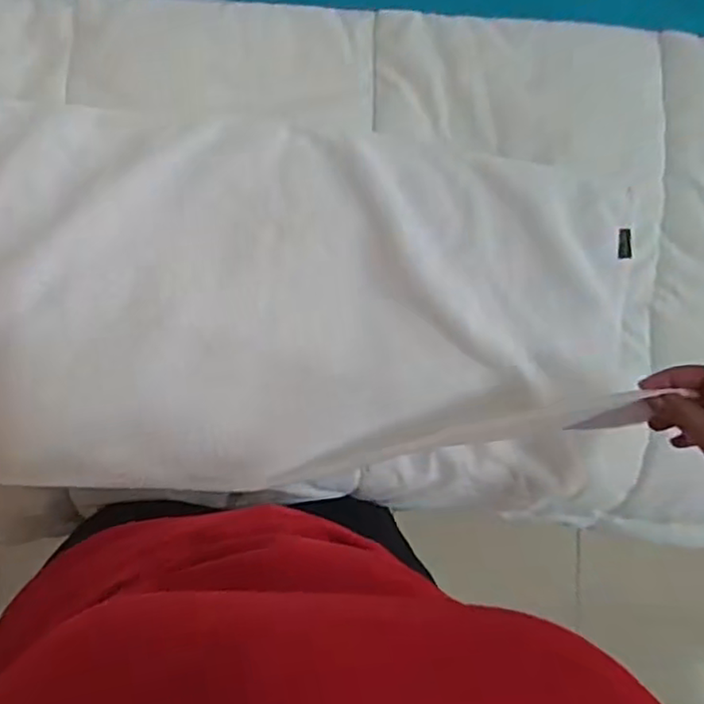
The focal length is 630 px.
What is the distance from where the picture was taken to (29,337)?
1.643 feet

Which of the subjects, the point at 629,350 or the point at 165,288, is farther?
the point at 629,350

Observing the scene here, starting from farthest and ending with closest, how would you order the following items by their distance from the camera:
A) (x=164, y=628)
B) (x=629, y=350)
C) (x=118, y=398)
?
1. (x=629, y=350)
2. (x=118, y=398)
3. (x=164, y=628)

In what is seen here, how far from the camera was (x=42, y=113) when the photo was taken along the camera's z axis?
50.2 cm

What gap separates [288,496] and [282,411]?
0.326 ft

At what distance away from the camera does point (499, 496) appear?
0.648 m

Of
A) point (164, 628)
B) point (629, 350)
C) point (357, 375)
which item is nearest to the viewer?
point (164, 628)

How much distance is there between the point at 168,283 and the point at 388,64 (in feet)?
0.965

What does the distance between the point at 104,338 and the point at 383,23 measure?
1.284 ft

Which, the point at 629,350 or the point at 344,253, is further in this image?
the point at 629,350

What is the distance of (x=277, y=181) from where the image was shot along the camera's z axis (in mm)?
564

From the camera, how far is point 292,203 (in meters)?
0.568

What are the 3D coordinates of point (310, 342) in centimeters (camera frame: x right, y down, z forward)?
(-4.1, -1.0, 57.3)

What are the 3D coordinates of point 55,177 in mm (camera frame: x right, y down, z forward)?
(-259, -153, 503)

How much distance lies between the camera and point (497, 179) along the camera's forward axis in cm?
60.4

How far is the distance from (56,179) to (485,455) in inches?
18.11

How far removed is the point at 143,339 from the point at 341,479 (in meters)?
0.233

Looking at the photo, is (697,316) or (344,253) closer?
(344,253)

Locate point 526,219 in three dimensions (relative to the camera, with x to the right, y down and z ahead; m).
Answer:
(0.155, -0.124, 0.613)

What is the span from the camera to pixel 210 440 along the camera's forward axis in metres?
0.544

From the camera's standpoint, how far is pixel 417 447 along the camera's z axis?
1.991 ft

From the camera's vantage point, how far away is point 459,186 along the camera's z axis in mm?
601

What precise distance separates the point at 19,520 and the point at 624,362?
588 mm
